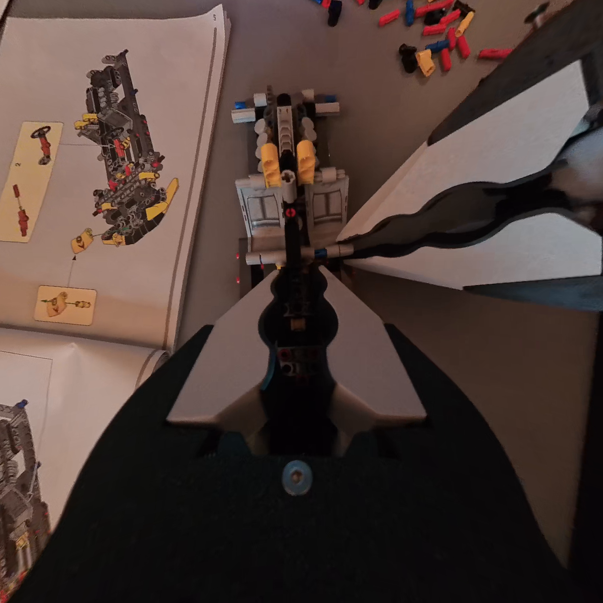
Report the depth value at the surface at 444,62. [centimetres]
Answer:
Roughly 17.8 cm.
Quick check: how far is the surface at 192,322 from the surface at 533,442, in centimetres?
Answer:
Roughly 21.6 cm.
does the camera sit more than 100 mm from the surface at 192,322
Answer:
Yes.
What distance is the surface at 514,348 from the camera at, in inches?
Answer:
Roughly 6.0 in.
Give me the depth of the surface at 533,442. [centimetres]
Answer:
Roughly 14.4 cm.
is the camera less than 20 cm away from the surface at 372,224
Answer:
Yes.
